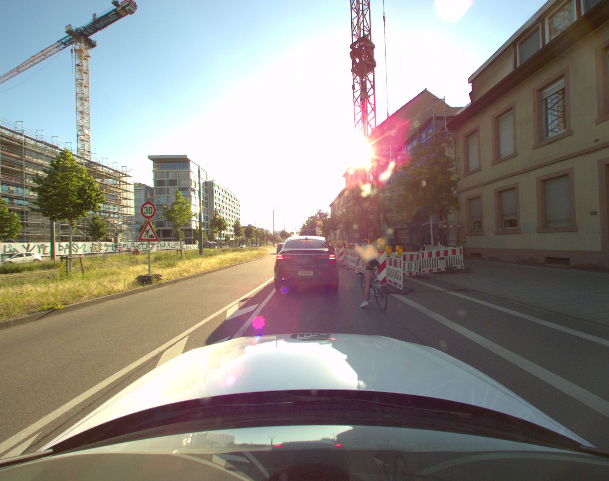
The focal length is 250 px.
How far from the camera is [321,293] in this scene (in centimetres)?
724

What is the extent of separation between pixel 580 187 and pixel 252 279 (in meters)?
12.6

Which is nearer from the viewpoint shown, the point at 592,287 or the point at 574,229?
the point at 592,287

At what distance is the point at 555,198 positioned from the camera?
32.4 feet

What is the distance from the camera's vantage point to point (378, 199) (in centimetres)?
1534

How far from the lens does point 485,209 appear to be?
13331 mm

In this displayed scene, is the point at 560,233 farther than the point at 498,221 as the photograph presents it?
No

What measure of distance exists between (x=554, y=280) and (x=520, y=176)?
227 inches

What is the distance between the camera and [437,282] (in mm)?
9020

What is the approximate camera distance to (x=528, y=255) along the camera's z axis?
1089cm

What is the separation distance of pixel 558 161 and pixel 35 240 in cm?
6566

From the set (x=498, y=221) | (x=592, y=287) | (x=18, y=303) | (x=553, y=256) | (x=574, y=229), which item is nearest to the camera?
(x=18, y=303)

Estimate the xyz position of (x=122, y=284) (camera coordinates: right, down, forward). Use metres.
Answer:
(-6.00, 1.42, 8.23)

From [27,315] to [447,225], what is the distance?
17.4 metres

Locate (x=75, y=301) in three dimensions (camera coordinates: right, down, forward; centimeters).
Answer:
(-554, 145, 605)

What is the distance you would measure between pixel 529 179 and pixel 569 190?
5.64 ft

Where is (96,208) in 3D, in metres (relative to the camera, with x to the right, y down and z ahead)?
(-9.52, -1.44, 11.46)

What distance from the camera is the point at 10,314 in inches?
200

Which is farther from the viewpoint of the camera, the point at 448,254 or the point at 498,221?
the point at 498,221

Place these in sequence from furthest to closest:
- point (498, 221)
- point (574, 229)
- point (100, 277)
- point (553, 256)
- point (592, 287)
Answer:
point (498, 221) → point (100, 277) → point (553, 256) → point (574, 229) → point (592, 287)

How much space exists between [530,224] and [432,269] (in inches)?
195

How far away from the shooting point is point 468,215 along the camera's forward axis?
1472 cm

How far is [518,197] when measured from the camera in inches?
446
